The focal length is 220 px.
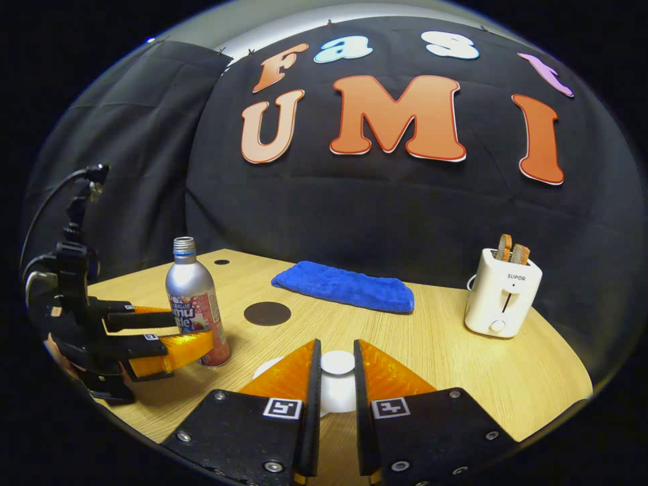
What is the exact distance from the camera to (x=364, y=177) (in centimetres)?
52.7

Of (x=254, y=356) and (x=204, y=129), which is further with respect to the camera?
(x=204, y=129)

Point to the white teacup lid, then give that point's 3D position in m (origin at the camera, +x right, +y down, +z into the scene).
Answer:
[337, 399], at (0.006, 0.094, 0.086)

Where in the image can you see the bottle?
[194,301]

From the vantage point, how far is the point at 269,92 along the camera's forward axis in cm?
63.2

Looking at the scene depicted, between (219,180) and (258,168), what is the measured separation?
0.807ft

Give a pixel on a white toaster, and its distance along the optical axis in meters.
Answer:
(503, 298), 0.247 meters

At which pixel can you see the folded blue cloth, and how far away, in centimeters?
(340, 287), 49.3 centimeters

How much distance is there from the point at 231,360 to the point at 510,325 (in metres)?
0.454

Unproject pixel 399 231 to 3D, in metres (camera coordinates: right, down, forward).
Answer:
(0.192, -0.035, 0.522)

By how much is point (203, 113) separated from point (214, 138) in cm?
32.6

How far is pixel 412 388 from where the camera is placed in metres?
0.075

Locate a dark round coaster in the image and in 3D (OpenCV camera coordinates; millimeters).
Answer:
(267, 312), at (-112, 154, 392)

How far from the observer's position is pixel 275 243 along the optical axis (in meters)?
0.706

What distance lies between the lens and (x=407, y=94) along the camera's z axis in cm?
40.5

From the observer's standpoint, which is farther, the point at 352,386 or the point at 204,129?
the point at 204,129

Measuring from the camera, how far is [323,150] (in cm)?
56.0

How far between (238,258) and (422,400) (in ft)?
2.453

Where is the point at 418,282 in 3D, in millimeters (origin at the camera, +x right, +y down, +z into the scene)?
(257, 122, 540)

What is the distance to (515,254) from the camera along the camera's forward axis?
310mm

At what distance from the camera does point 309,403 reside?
7.0cm

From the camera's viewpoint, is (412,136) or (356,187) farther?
(356,187)
